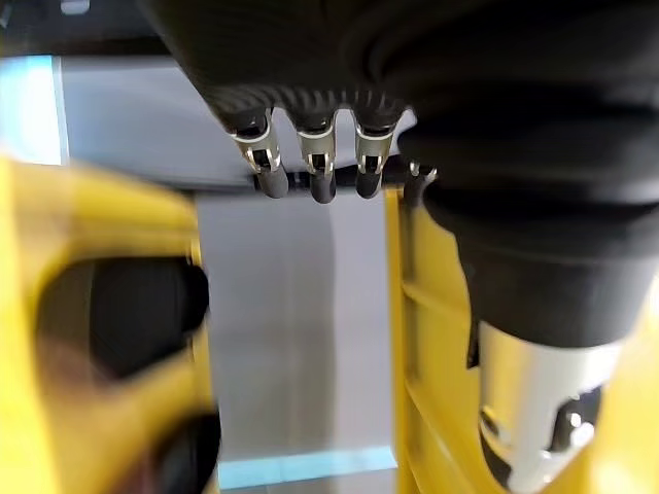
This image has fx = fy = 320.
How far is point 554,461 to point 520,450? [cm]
0.8 centimeters
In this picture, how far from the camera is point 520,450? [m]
0.083 meters
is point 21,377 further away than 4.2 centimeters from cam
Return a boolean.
True
